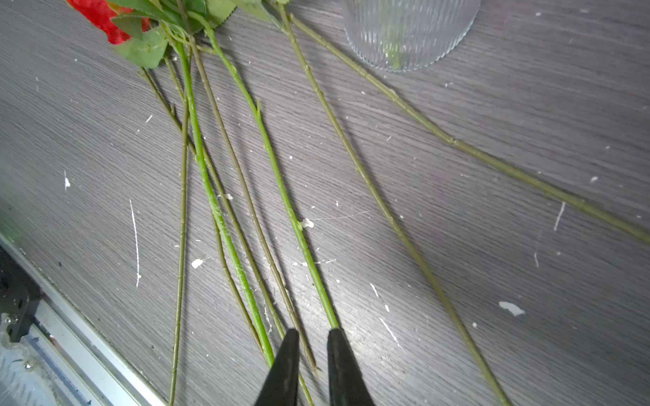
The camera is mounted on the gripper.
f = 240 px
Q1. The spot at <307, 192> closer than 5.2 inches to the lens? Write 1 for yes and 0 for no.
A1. 0

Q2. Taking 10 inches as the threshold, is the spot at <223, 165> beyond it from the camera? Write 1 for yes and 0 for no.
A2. 0

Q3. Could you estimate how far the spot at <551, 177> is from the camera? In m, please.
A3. ~0.144 metres

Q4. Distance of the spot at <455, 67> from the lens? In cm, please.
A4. ~15.9 centimetres

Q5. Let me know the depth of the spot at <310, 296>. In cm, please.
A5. ~17.6 centimetres

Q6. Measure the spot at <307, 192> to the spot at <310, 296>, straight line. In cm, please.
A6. ~7.3 centimetres

